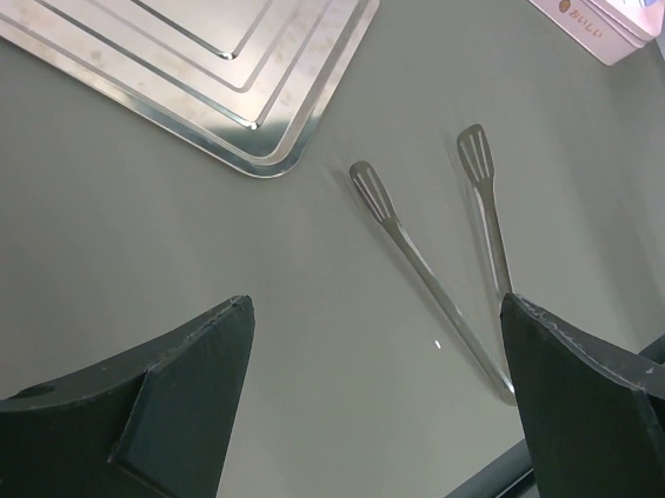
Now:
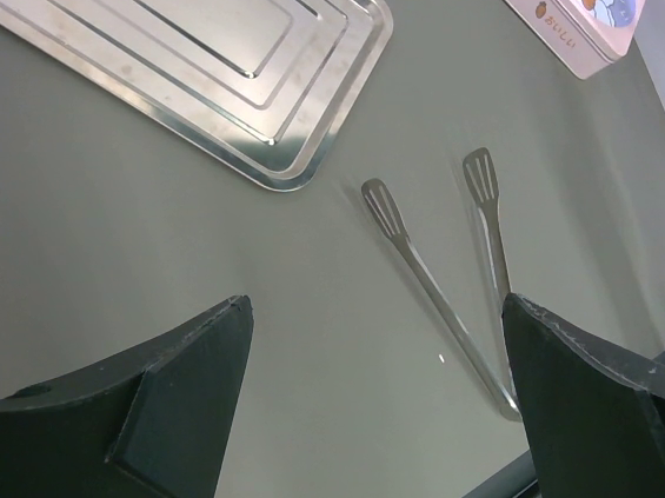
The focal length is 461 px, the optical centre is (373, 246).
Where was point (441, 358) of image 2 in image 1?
[438, 344]
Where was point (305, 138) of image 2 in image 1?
[288, 121]
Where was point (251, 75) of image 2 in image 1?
[229, 57]
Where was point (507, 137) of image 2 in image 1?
[505, 111]
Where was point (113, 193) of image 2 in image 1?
[87, 186]
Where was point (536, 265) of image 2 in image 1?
[536, 245]
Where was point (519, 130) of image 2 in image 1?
[517, 103]
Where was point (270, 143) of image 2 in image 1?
[252, 127]
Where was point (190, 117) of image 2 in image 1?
[165, 103]
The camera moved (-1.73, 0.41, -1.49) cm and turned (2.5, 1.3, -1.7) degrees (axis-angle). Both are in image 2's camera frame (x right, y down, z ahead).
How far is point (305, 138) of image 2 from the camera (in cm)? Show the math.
In image 1: (288, 121)
Lens distortion: small
With the camera's turn undone = (288, 121) rotated by (-2.5, -1.3, 1.7) degrees = (282, 139)
Shift in x = 282 − 305 = -23 px
Pixels from centre = 282 − 373 = -91 px
Depth = (focal length × move right − pixels from centre × move ahead) / shift = (461 × (-1.73) − (-91) × (-1.49)) / (-23) = (-797.53 − 135.59) / (-23) = -933.12 / (-23) = 40.6 cm
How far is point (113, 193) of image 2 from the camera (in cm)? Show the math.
In image 1: (87, 186)
Lens distortion: small
With the camera's turn undone = (87, 186) rotated by (-2.5, -1.3, 1.7) degrees = (75, 197)
Shift in x = 75 − 113 = -38 px
Pixels from centre = 75 − 373 = -298 px
Depth = (focal length × move right − pixels from centre × move ahead) / shift = (461 × (-1.73) − (-298) × (-1.49)) / (-38) = (-797.53 − 444.02) / (-38) = -1241.55 / (-38) = 32.7 cm
